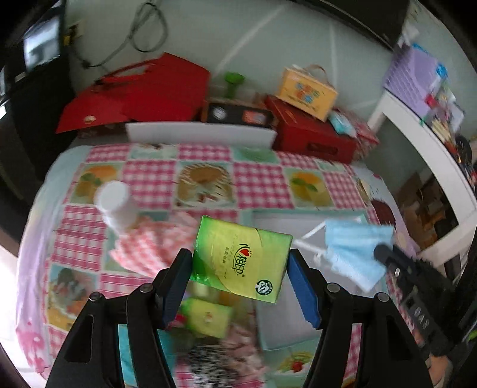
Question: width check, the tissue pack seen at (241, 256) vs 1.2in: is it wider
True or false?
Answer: True.

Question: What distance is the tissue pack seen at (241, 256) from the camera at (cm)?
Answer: Approx. 11.2cm.

